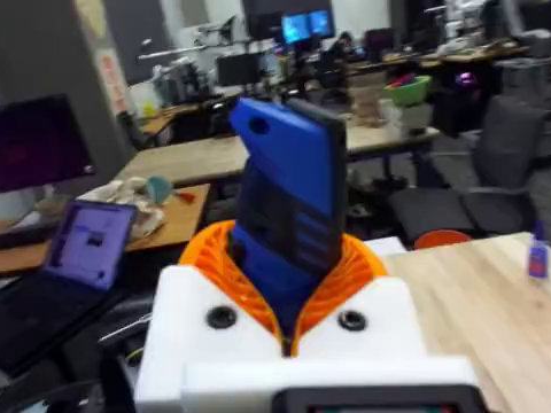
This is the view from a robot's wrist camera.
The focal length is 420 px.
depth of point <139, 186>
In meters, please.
1.606 meters

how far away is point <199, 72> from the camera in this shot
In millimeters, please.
4396 millimeters

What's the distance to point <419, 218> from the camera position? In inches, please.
68.6 inches

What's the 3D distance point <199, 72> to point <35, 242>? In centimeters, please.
322.4 centimeters

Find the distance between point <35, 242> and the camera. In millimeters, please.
1566 millimeters

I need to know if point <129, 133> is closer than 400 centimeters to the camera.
Yes

